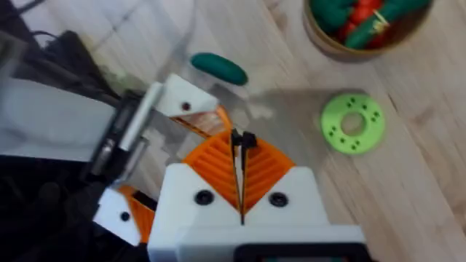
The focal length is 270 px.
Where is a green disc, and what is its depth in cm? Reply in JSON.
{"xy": [348, 104], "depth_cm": 39.0}
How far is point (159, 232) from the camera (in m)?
0.115
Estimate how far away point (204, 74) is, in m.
0.427
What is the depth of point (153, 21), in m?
0.426
